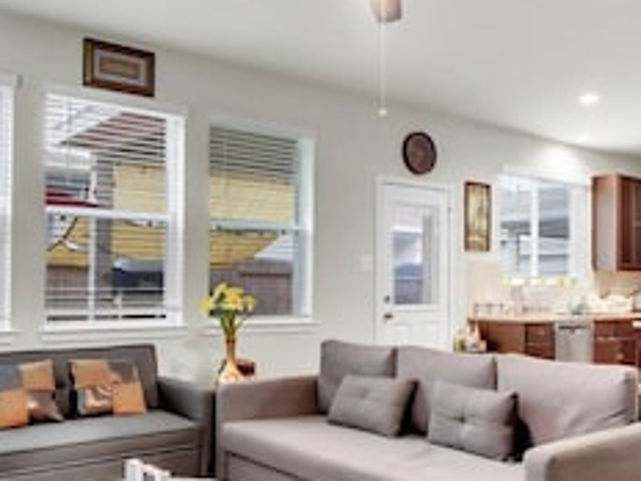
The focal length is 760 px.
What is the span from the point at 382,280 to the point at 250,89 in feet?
6.28

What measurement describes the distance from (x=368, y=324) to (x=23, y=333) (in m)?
2.74

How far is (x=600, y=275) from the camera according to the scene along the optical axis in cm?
847

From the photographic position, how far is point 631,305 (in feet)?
27.9

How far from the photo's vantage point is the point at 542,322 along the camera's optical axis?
22.2 ft

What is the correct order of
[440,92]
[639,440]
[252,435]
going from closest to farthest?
[639,440], [252,435], [440,92]

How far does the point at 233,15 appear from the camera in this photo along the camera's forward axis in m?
4.72

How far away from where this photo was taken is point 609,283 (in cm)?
858

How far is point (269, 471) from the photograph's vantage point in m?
3.89

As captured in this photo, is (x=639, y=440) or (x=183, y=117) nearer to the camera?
(x=639, y=440)

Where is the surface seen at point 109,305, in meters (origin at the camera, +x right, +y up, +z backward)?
(-1.38, -0.45, -5.16)

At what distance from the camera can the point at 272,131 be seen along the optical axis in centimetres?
596

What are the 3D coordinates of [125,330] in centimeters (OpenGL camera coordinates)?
(-127, -62, -513)

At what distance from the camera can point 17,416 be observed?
4.17 metres

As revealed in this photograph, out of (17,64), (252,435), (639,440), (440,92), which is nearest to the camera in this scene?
(639,440)

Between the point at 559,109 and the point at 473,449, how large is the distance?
14.0 ft

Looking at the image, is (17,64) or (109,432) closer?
(109,432)

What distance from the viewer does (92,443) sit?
400 cm

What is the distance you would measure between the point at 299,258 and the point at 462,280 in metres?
1.88

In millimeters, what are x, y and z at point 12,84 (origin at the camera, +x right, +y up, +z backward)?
(-1808, 900, -4816)

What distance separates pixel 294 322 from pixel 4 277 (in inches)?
82.7

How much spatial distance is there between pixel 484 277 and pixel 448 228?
718mm

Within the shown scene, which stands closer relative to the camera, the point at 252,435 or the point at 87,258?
the point at 252,435
